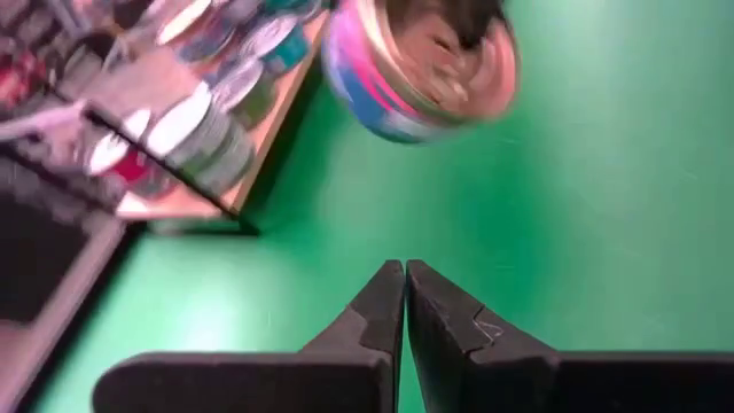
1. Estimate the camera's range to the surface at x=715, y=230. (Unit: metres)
0.213 metres
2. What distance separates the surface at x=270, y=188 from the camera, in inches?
16.0 inches
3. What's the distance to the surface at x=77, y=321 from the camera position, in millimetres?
415 millimetres
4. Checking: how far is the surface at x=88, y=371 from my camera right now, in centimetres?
36.0 centimetres
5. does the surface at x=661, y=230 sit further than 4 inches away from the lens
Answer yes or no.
Yes
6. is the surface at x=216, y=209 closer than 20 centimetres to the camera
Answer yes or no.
No
